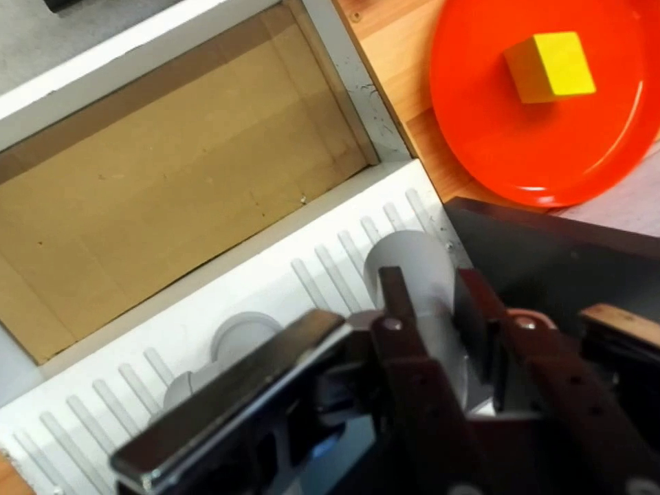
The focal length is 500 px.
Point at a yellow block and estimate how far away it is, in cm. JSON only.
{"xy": [559, 68], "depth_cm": 29.4}
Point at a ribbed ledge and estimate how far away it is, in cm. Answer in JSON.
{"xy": [278, 274], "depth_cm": 34.1}
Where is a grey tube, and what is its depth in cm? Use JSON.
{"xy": [436, 313], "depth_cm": 15.5}
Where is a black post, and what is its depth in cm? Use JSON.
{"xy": [556, 264], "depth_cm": 23.2}
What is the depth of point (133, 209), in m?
0.404
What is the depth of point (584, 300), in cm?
22.2
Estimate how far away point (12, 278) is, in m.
0.394
